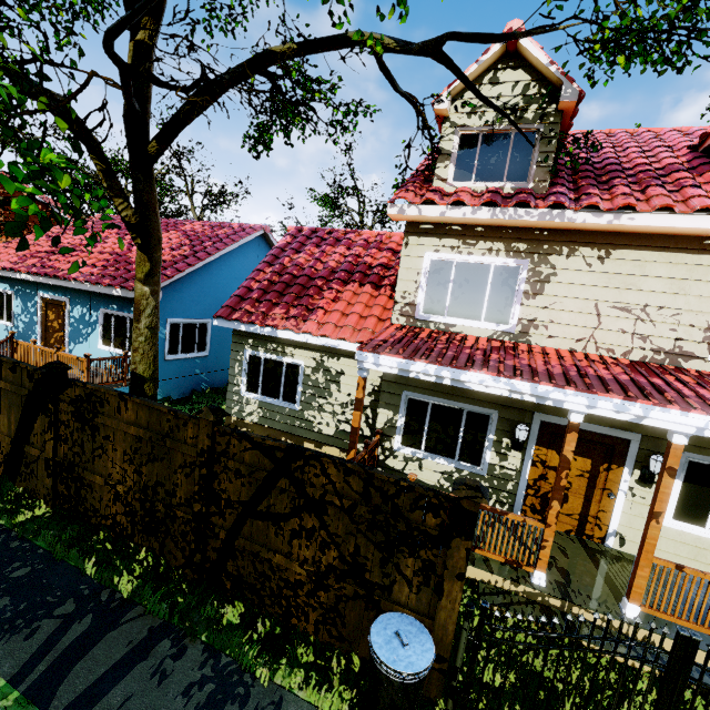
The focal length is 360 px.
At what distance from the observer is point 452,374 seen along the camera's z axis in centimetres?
548

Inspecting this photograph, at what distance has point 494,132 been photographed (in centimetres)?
684

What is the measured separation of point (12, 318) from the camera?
46.1ft

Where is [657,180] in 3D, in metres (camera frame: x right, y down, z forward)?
(5.39, -3.11, 6.32)

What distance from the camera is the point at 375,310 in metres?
9.10

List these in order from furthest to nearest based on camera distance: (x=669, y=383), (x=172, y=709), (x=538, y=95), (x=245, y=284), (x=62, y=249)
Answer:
(x=245, y=284)
(x=538, y=95)
(x=669, y=383)
(x=172, y=709)
(x=62, y=249)

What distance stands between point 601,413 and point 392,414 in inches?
160

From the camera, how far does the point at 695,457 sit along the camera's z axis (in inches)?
240

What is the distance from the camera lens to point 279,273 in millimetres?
10984

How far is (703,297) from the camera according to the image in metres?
5.90

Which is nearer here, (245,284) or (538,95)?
(538,95)

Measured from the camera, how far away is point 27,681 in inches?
145

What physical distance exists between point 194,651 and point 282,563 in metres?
1.34

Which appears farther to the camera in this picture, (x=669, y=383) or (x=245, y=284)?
(x=245, y=284)

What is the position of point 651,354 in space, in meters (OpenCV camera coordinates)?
(5.20, -0.01, 6.21)

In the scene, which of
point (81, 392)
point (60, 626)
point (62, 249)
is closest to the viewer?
point (62, 249)

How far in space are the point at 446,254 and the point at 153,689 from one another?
25.5 ft

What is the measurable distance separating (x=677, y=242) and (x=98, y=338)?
15810 mm

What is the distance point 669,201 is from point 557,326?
2.47 meters

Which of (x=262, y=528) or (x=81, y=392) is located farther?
(x=81, y=392)

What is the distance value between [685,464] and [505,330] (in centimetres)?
375

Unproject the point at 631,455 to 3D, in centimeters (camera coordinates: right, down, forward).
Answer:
(501, 182, 642)

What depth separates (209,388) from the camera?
1428 cm
